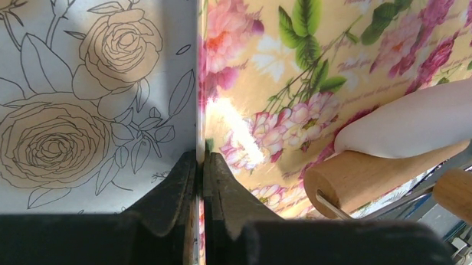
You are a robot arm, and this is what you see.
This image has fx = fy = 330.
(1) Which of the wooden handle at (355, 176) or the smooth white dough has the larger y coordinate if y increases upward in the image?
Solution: The smooth white dough
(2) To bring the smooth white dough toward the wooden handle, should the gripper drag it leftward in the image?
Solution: Yes
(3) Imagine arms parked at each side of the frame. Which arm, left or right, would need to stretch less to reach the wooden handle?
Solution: Right
